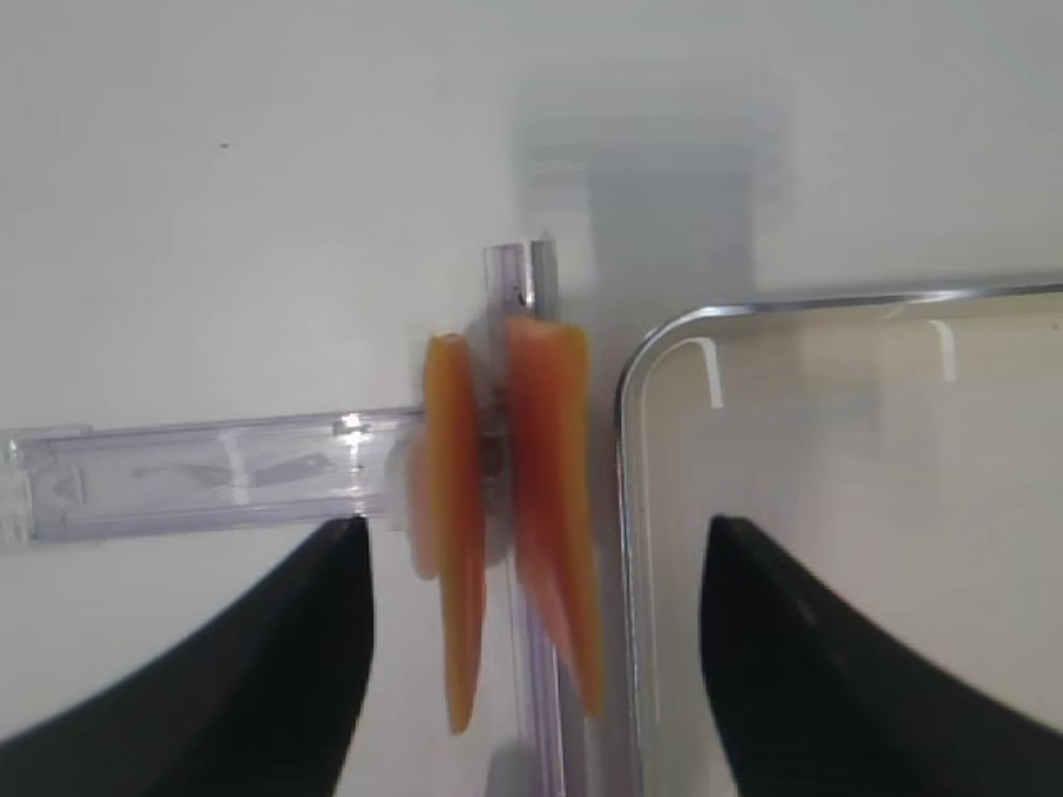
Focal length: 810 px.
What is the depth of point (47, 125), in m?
0.248
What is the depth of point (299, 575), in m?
0.097
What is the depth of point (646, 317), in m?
0.258
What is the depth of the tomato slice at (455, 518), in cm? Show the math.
True span ≈ 8.3 cm
Edges: (444, 338), (468, 720)
Apparent span = √((468 − 444)² + (720 − 338)²) = 383 px
Depth = focal length × true span / apparent span = 810 × 8.3 / 383 = 17.6 cm
